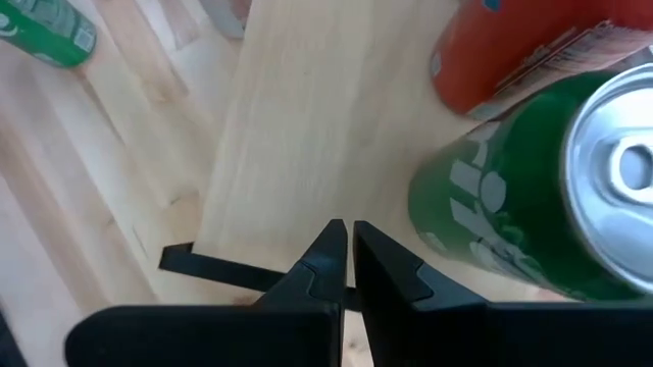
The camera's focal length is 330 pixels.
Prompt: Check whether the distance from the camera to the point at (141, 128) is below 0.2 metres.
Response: nope

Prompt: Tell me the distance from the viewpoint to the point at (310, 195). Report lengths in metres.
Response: about 0.20 metres

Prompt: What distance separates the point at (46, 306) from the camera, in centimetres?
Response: about 33 centimetres

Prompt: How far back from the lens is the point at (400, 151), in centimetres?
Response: about 20 centimetres

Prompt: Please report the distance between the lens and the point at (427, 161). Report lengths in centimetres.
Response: about 19 centimetres

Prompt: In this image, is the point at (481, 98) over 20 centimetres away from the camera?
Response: nope

